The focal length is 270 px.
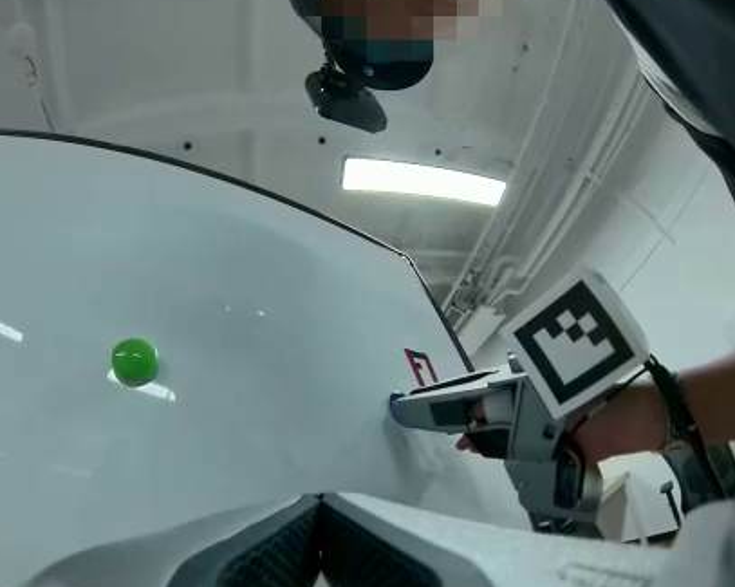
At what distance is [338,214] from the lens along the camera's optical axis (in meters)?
2.690

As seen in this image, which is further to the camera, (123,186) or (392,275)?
(392,275)

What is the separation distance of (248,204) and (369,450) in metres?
0.369

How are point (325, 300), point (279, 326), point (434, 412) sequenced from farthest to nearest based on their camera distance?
point (325, 300)
point (279, 326)
point (434, 412)

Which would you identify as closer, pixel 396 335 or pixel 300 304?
pixel 300 304

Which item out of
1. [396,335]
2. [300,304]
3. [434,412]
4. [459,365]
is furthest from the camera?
[459,365]

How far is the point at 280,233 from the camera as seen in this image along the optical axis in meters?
0.376

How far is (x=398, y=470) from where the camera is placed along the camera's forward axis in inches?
8.14

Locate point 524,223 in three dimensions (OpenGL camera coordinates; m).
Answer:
(1.661, 0.781, -2.849)

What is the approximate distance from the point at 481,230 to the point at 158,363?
3462 mm

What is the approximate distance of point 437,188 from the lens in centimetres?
185.5

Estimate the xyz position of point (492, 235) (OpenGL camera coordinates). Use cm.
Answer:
(133.1, 64.0, -295.1)

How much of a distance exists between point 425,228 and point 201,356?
3.048 meters

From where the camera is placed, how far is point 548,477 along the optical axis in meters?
0.153

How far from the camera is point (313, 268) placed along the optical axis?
1.180ft

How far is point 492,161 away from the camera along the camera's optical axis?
2673 mm

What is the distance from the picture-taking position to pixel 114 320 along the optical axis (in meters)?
0.143

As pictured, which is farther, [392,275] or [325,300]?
[392,275]

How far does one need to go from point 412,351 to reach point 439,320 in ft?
0.529

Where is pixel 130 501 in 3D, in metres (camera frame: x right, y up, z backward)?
(-0.117, -0.102, -0.078)

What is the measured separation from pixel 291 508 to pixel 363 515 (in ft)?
0.089

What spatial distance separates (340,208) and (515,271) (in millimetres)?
1845

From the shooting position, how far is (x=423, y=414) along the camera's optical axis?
0.213 metres
